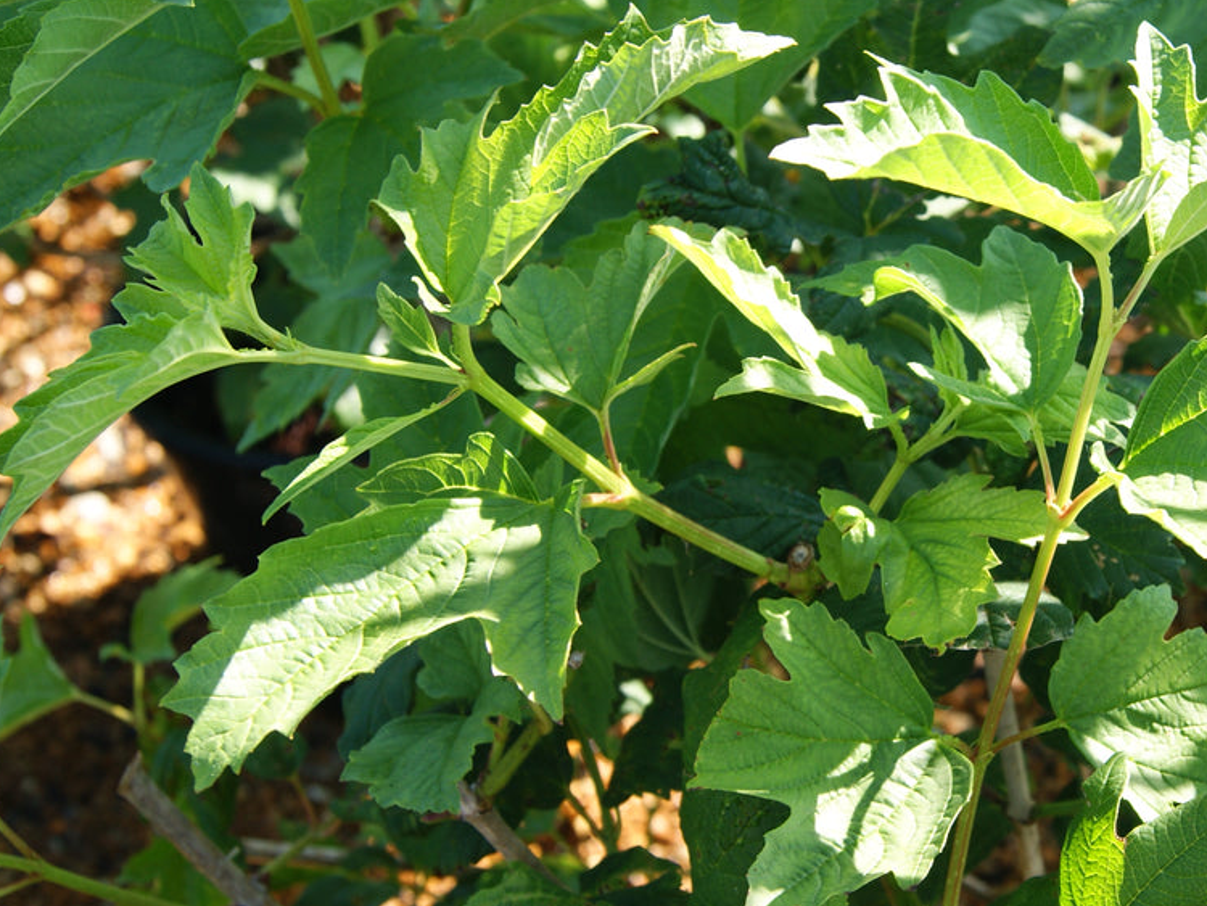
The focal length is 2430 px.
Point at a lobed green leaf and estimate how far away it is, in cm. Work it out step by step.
Pixel: (834, 761)
Opposite edges: (802, 604), (860, 885)
Apparent size = sqrt((860 - 802)^2 + (885 - 604)^2) = 287 px
Actual size ≈ 7.4 cm
Distance = focal length * actual size / apparent size = 2430 * 7.4 / 287 = 62.7 cm
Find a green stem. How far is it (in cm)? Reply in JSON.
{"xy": [1016, 647], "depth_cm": 65.2}
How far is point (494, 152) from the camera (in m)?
0.632
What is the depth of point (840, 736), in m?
0.630
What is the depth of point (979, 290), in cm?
63.4
